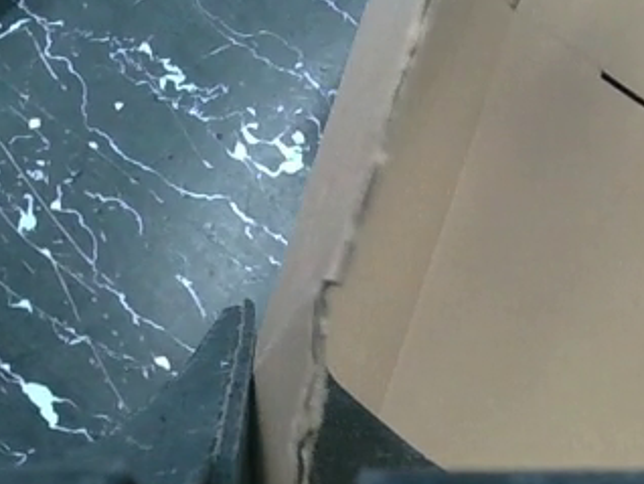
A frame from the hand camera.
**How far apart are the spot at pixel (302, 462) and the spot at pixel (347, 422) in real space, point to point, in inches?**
0.5

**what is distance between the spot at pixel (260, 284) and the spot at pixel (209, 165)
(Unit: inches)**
2.9

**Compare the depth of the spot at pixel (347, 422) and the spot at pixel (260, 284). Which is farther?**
spot at pixel (260, 284)

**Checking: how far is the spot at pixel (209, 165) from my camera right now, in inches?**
17.5

